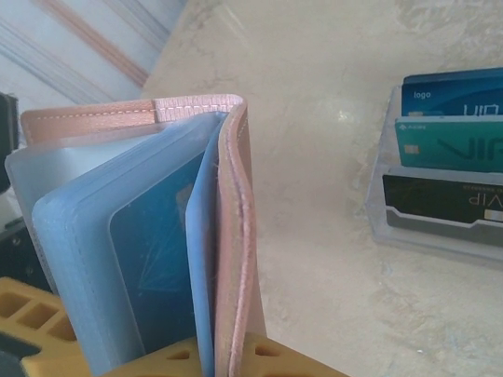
the on-screen vertical direction for getting the black card near (x=464, y=202) to the teal credit card near (x=456, y=143) is up
Horizontally, the gripper falls on this side of the teal credit card near (x=456, y=143) in the photo: left
Sideways direction for the black card near (x=464, y=202) to reach alignment with the gripper, in image terms: left.
